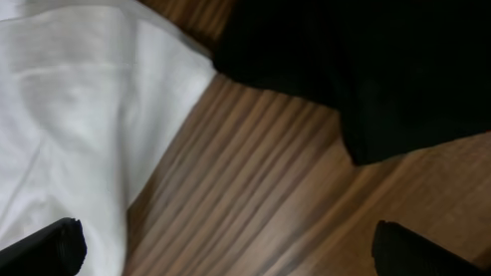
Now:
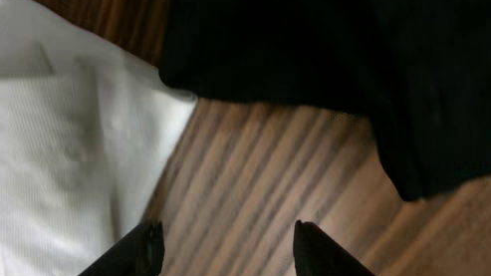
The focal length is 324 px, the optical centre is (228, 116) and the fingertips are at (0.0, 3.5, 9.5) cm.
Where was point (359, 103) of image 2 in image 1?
[332, 98]
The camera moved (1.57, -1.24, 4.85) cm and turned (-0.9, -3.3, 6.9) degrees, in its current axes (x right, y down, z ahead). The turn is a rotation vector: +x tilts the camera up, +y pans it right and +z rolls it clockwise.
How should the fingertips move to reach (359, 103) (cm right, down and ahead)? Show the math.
Match in image 1: (332, 98)
Lens distortion: small
With the camera's turn undone = (332, 98) rotated by (0.9, 3.3, -6.9) degrees = (350, 79)
Disparity in y = 79 − 103 = -24 px
Pixels from centre = 79 − 116 = -37 px
Depth = (focal length × move down − pixels from centre × move ahead) / disparity = (324 × (-1.24) − (-37) × 4.85) / (-24) = (-401.76 − (-179.45)) / (-24) = -222.31 / (-24) = 9.3 cm
Right of the camera = (x − centre x) × depth / focal length = (359 − 228) × 9.3 / 324 = 3.8 cm
Down from the camera = (y − centre y) × depth / focal length = (103 − 116) × 9.3 / 324 = -0.4 cm
From the fingertips = (right, down, depth) − fingertips = (3.8, -0.4, 9.3) − (0.0, 3.5, 9.5) = (3.8, -3.9, -0.2) cm
Between the fingers? no
